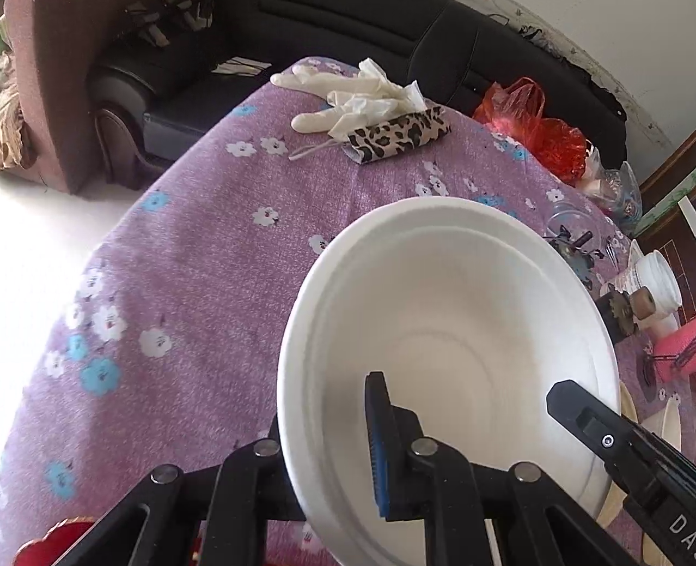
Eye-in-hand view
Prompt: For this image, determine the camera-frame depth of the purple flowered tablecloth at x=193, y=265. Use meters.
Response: around 0.208 m

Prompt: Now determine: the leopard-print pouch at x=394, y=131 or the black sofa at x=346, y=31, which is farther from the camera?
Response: the black sofa

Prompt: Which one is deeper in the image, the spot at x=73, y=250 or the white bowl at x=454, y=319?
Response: the spot at x=73, y=250

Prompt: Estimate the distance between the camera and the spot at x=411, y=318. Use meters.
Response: around 0.141 m

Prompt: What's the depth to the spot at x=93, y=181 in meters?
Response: around 1.019 m

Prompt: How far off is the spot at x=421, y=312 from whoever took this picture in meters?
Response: around 0.143 m

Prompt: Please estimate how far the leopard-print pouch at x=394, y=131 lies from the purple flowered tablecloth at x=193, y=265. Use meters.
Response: around 0.252 m

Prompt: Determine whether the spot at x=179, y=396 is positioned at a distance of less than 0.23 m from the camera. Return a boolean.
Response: true

